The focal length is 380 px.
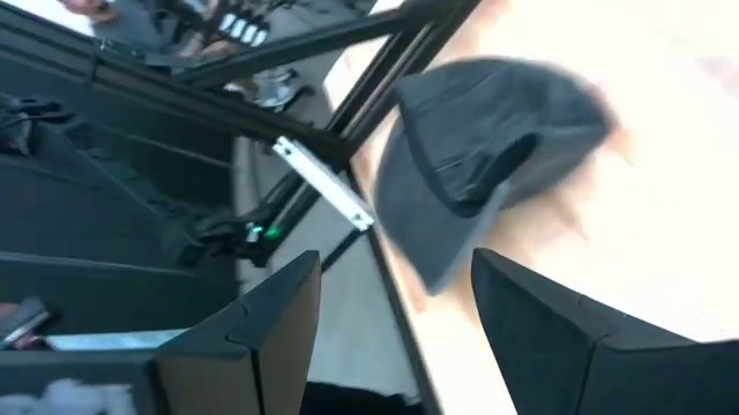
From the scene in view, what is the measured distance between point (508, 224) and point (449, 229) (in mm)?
52

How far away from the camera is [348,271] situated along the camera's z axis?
0.48 m

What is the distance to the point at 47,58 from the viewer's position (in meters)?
0.32

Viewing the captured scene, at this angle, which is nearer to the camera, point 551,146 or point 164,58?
point 551,146

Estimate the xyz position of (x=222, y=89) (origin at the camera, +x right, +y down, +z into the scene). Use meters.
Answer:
(-0.155, -0.125, 0.399)

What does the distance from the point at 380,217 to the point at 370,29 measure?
0.20 metres

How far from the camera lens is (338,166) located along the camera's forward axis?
52.0 cm

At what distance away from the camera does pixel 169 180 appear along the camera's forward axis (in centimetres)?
288.9

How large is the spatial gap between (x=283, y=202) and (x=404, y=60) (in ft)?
0.99

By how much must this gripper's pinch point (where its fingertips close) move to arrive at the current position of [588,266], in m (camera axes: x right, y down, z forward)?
(0.145, 0.024, 0.154)

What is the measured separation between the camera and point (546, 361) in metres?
0.07

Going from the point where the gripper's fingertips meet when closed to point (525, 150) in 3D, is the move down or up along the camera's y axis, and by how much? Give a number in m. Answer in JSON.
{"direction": "up", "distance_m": 0.055}

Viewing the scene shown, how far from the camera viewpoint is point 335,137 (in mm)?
508

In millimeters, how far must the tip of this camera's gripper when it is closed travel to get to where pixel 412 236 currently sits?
274

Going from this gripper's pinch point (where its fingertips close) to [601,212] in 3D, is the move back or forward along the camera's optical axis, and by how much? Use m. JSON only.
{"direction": "forward", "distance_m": 0.155}

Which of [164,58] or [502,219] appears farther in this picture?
[164,58]

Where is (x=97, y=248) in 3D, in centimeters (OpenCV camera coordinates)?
(-158.4, 24.7, 218.1)

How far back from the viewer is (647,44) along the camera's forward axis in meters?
0.26

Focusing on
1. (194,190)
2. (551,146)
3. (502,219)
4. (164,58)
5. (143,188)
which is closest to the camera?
(551,146)

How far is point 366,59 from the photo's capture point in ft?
1.73

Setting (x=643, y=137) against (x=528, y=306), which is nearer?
(x=528, y=306)

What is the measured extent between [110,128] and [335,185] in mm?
2970

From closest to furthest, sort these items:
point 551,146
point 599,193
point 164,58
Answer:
point 551,146
point 599,193
point 164,58

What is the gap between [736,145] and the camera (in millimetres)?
216

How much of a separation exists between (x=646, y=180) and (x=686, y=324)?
9.1 centimetres

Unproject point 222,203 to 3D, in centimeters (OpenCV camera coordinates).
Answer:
(-122.0, -2.5, 314.4)
